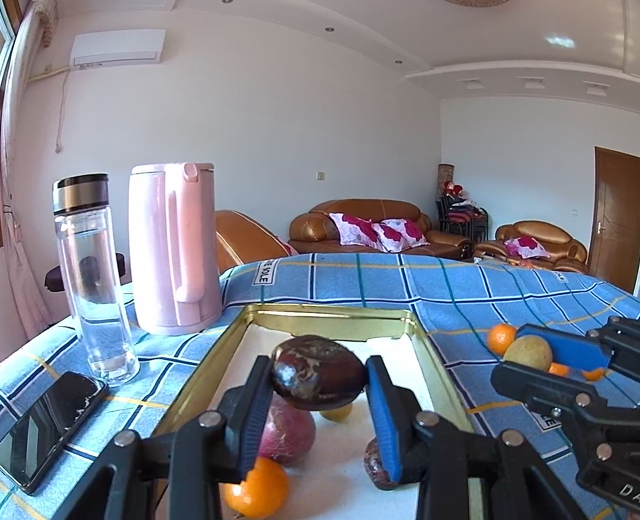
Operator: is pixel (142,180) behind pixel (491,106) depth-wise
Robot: Nope
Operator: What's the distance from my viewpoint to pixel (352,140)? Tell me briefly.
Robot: Pixel (352,140) sits 319 centimeters from the camera.
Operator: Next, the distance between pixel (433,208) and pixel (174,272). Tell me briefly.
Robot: From pixel (433,208) to pixel (174,272) it is 458 centimeters.
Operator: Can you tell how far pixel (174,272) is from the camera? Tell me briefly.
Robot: From where the picture was taken, pixel (174,272) is about 33 centimeters away.
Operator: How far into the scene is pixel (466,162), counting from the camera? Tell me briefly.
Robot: Pixel (466,162) has a depth from the camera of 405 centimeters.
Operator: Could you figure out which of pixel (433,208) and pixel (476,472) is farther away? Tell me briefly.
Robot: Comparing pixel (476,472) and pixel (433,208), the more distant object is pixel (433,208).
